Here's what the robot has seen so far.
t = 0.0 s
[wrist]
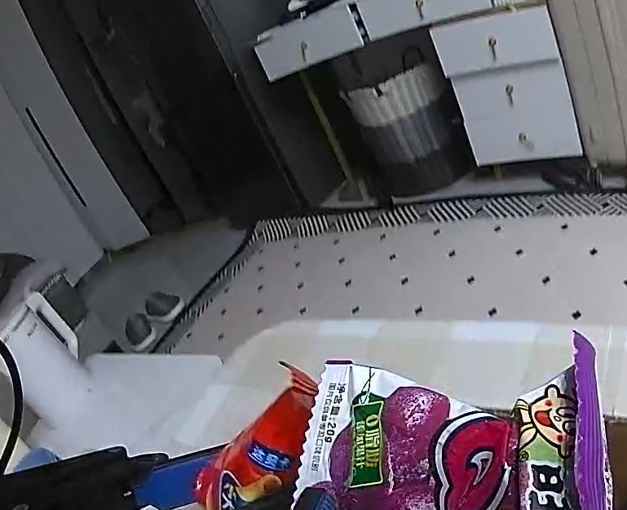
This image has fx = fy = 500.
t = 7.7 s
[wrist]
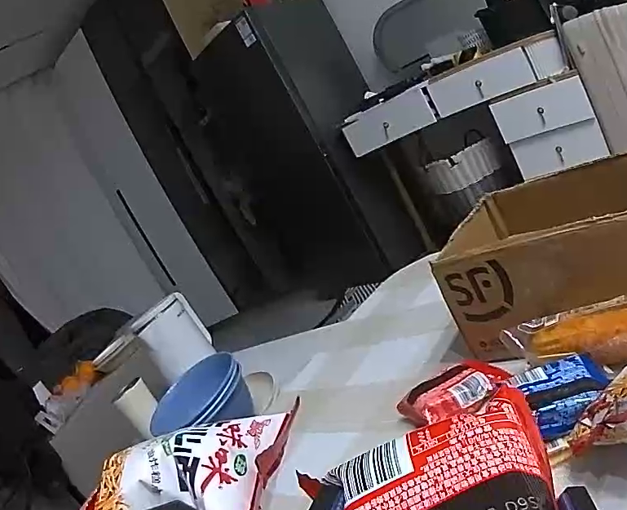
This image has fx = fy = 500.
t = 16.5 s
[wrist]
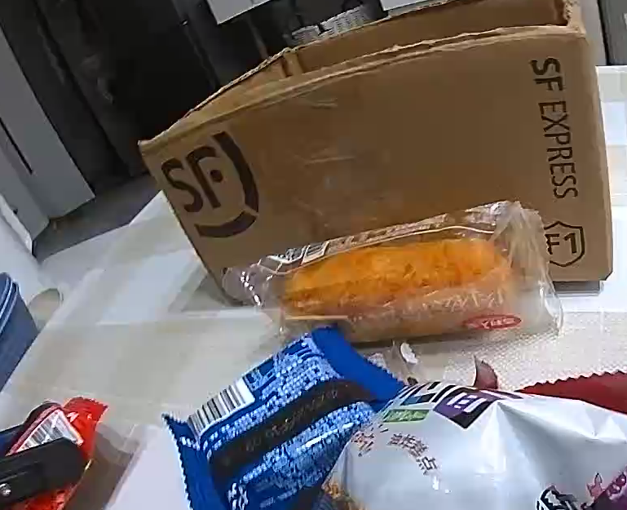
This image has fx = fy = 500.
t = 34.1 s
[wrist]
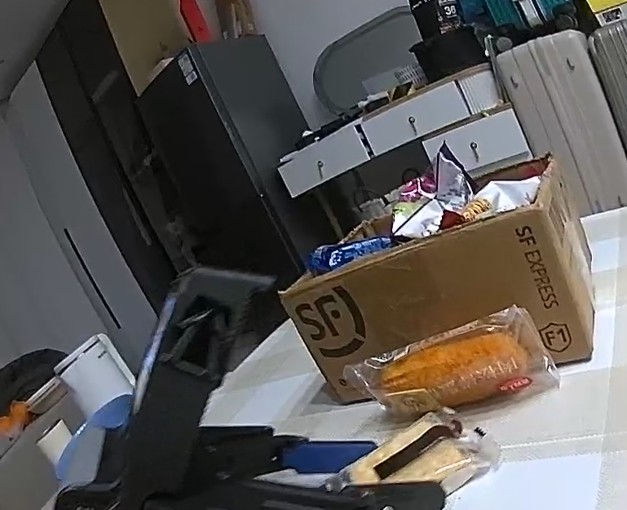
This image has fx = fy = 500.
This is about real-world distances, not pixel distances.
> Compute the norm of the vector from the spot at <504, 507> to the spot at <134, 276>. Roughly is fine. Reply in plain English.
Straight line: 3.4 meters.
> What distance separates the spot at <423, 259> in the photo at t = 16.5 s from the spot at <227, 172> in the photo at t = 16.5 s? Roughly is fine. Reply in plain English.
It comes to 0.1 meters.
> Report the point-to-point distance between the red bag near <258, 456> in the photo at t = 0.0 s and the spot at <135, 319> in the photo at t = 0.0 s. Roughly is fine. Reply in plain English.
Somewhere around 2.1 meters.
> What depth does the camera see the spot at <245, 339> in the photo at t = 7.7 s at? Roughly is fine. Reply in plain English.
The spot at <245, 339> in the photo at t = 7.7 s sits about 3.0 meters away.
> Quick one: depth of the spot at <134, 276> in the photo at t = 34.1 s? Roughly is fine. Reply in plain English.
Maybe 3.3 meters.
